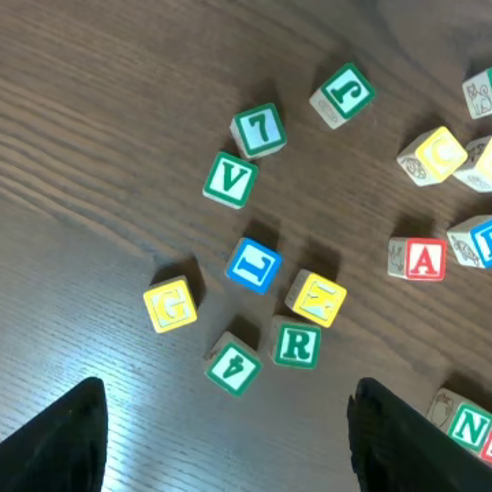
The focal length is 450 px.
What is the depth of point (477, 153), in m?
0.32
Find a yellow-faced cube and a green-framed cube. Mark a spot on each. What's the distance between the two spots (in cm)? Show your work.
Yellow-faced cube: at (168, 299), depth ≈ 30.4 cm
Green-framed cube: at (231, 178), depth ≈ 30.4 cm
Difference across the image ≈ 9.4 cm
Depth difference = 30.4 − 30.4 = 0.0 cm
Straight-line distance = √(difference across the image² + depth difference²) = √(9.4² + 0.0²) = 9.4 cm
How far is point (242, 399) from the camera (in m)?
0.34
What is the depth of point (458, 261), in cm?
34.8
